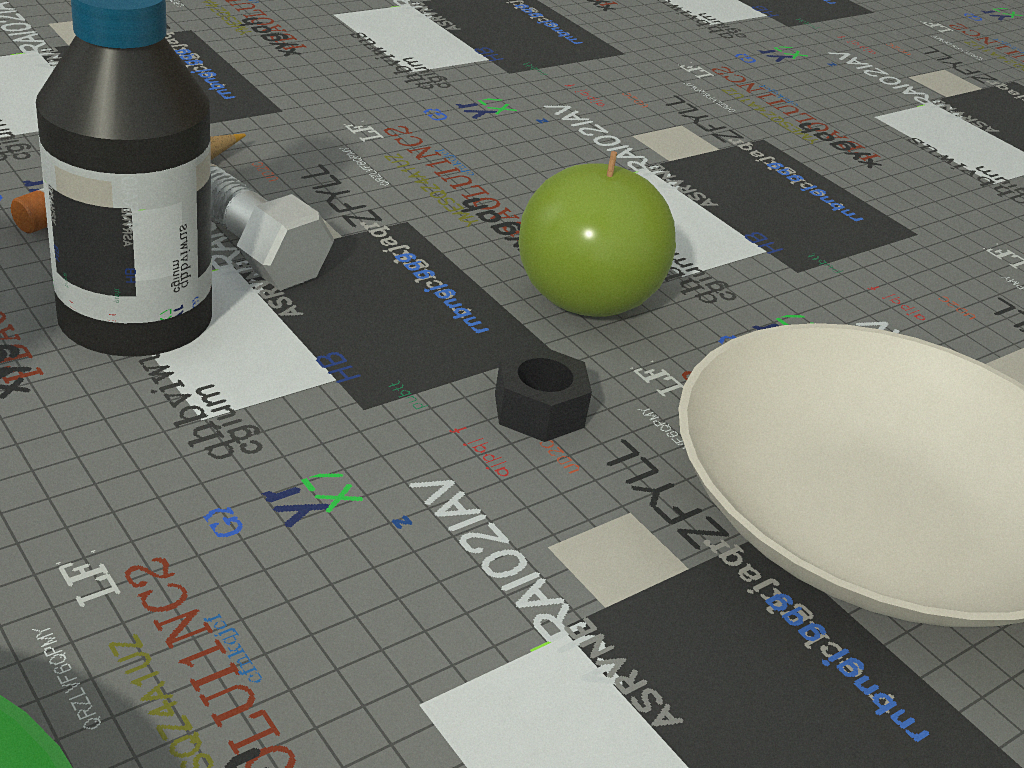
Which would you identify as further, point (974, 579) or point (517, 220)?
point (517, 220)

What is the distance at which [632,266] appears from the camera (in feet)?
1.64

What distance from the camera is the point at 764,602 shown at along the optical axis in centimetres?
41.3

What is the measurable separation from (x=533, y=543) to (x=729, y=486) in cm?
7.2

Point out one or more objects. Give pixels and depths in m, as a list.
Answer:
- bolt (271,231): 0.504 m
- bottle (127,183): 0.430 m

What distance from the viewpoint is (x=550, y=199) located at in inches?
19.92

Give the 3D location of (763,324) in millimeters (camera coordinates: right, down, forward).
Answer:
(108, -25, 548)

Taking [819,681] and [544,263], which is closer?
[819,681]

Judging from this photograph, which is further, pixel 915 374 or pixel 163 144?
pixel 915 374

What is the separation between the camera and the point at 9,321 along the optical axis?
1.575 ft

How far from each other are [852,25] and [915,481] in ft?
1.62

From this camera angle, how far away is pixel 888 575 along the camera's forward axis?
425mm

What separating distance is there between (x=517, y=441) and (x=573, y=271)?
7.9 centimetres

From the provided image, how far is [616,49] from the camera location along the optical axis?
2.549 ft

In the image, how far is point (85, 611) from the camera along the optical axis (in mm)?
373

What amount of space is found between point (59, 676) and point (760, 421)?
10.15 inches

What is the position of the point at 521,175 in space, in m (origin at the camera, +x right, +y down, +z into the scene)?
(0.005, -0.103, 0.629)

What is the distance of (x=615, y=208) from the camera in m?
0.50
